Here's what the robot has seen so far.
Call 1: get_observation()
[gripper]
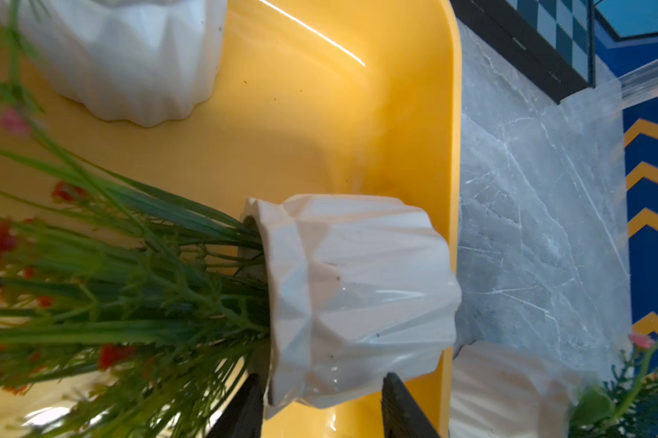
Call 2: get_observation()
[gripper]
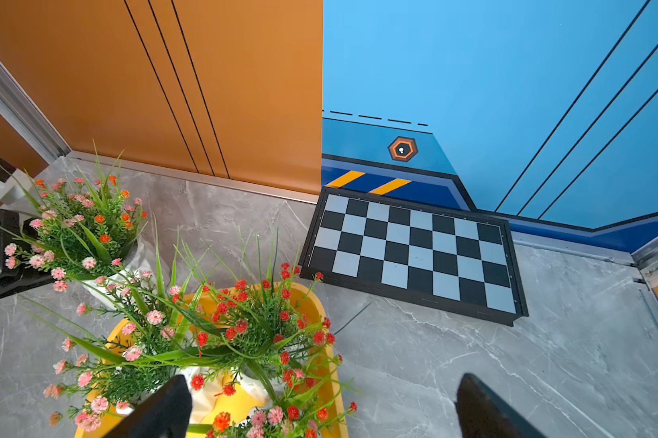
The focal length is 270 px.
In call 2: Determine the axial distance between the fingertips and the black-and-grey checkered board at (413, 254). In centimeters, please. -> About 29 centimeters
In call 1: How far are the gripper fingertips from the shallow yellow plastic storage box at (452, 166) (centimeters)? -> About 13 centimeters
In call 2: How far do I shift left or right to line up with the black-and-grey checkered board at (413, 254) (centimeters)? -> Right: 13 centimeters
